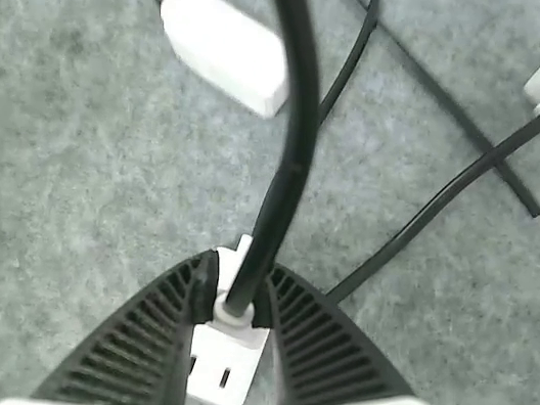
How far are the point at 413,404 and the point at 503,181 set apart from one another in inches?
5.24

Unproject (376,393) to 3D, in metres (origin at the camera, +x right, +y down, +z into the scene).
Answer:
(0.019, 0.034, 0.084)

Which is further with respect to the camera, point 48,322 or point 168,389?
point 48,322

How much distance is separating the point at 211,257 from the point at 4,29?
0.143m

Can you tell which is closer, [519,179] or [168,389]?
[168,389]

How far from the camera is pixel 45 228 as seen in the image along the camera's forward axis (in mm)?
179

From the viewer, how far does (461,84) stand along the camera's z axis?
19.0 cm

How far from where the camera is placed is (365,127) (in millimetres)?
187

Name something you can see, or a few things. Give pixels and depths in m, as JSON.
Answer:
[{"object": "white outlet block", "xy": [225, 50], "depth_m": 0.160}, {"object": "white connector", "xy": [225, 358], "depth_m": 0.160}]

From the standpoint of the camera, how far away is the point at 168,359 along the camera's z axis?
3.56 inches

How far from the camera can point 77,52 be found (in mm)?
189

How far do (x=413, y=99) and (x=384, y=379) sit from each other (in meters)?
0.133

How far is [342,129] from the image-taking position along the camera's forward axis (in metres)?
0.186

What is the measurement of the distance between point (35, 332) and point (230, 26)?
0.134 metres

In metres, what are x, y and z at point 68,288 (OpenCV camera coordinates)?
(-0.077, 0.033, 0.176)

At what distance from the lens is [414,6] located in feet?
0.640

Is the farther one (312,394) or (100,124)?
(100,124)

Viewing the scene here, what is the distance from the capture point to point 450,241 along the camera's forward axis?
0.181 meters
